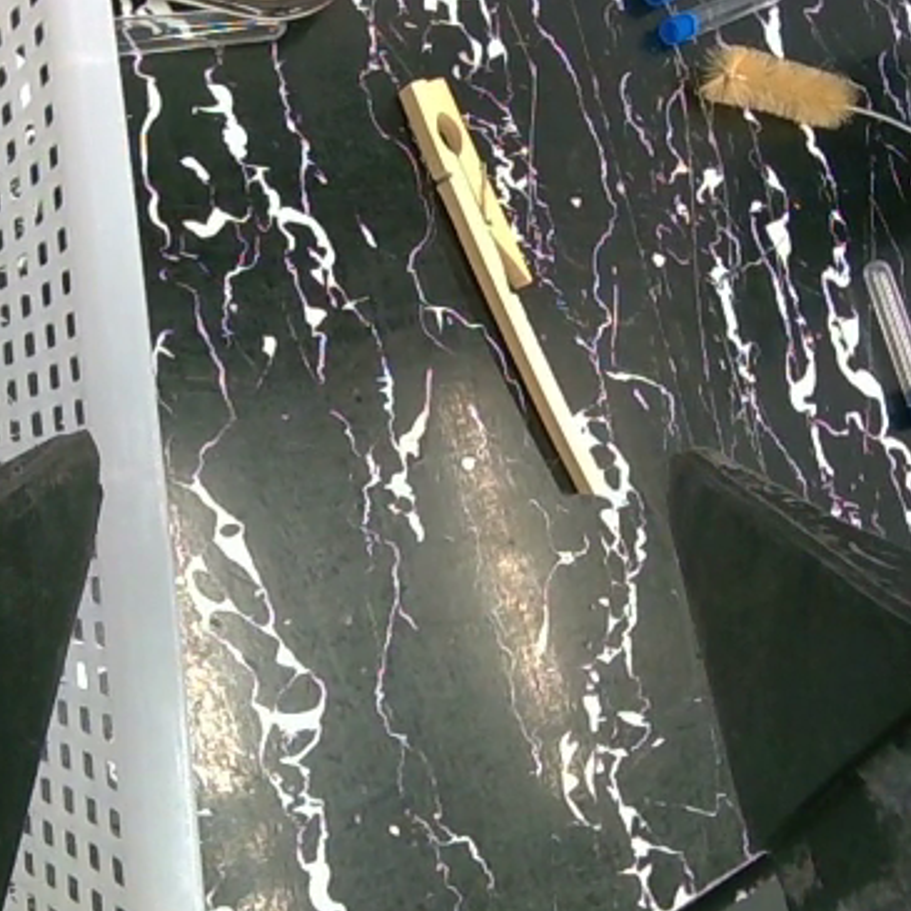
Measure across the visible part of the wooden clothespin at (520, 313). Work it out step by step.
Physical size ~ 17.6 cm
Edges: (418, 80), (598, 489)
Size in pixels = sqrt((598 - 418)**2 + (489 - 80)**2) = 447 px
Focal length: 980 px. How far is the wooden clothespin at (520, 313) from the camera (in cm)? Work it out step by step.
Depth = focal length * physical size / size in pixels = 980 * 17.6 / 447 = 38.6 cm
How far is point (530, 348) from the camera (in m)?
0.383
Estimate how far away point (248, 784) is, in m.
0.320
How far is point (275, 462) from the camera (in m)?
0.342
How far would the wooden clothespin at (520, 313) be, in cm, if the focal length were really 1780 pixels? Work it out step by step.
Depth = focal length * physical size / size in pixels = 1780 * 17.6 / 447 = 70.1 cm
